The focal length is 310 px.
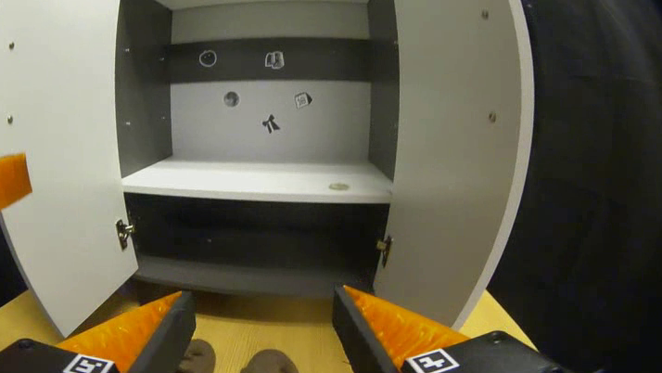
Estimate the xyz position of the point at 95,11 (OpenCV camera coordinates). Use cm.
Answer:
(-34.7, -31.1, 26.6)

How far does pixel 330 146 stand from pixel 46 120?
1.959 ft

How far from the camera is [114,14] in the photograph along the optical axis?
1.041ft

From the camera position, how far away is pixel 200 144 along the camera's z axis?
0.68 m

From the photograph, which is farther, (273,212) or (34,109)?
(273,212)

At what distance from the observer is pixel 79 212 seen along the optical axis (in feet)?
1.00

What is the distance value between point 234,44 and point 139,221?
0.52 m

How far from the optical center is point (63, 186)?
0.27 meters

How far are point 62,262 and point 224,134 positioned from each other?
1.672 ft

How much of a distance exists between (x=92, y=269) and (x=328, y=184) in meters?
0.44

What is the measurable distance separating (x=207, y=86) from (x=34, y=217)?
1.771 feet

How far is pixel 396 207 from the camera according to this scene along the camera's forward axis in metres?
0.44

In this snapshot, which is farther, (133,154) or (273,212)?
(273,212)

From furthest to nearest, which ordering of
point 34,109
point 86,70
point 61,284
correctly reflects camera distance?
point 86,70, point 61,284, point 34,109

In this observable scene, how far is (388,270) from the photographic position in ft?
1.45

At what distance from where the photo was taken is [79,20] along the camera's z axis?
23.8cm

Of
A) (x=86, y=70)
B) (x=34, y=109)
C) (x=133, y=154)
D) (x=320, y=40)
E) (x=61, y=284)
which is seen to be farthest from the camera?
(x=320, y=40)

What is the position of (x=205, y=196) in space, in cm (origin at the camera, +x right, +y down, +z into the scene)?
(-20.4, 2.1, 45.1)

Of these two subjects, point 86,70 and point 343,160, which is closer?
point 86,70

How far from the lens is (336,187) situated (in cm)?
50.9

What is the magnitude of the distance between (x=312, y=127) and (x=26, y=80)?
60.0 centimetres

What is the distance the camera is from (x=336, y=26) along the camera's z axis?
2.037 feet

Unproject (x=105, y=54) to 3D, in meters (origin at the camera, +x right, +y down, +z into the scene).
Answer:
(-0.353, -0.244, 0.325)
